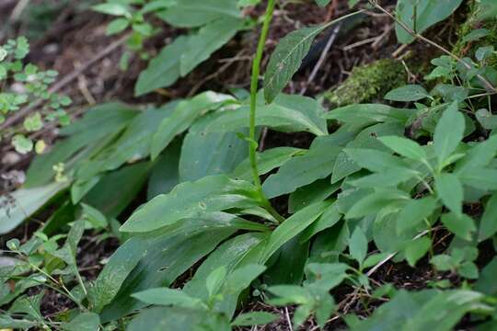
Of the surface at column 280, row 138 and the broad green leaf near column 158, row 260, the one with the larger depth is the surface at column 280, row 138.
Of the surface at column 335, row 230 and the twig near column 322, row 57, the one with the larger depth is the twig near column 322, row 57.
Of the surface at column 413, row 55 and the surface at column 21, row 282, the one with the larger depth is the surface at column 413, row 55.
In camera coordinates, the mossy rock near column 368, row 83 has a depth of 1.16 m.
